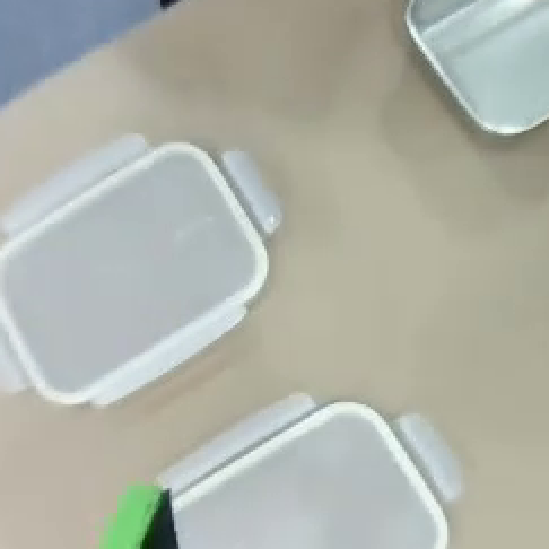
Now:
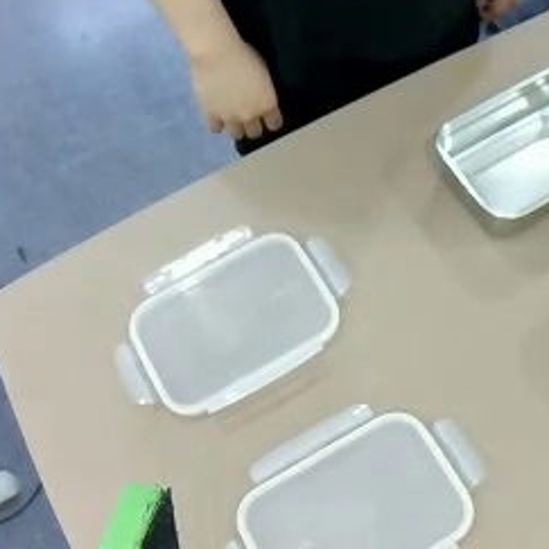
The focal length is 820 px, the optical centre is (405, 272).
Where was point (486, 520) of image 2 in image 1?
[464, 547]
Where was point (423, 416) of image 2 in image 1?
[384, 408]
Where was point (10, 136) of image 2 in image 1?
out of view
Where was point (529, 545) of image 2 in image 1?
out of view
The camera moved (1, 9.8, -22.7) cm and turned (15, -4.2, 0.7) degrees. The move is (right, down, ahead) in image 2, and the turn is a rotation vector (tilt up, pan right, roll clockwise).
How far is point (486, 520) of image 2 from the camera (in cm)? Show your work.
In image 1: (464, 547)
Lens distortion: too large to triangulate
Depth by eye: about 68.9 cm
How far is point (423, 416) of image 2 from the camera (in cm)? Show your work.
In image 1: (384, 408)
Lens distortion: small
Without the rotation = (384, 408) rotated by (-15, 4.2, -0.7) degrees = (448, 644)
Shift in y = 644 - 416 = 228 px
Pixels from centre = 644 - 272 = 372 px
Depth = (focal length * move down - pixels from centre * move ahead) / shift = (820 * 9.8 - 372 * (-22.7)) / 228 = (8036 - (-8444.4)) / 228 = 16480.4 / 228 = 72.3 cm
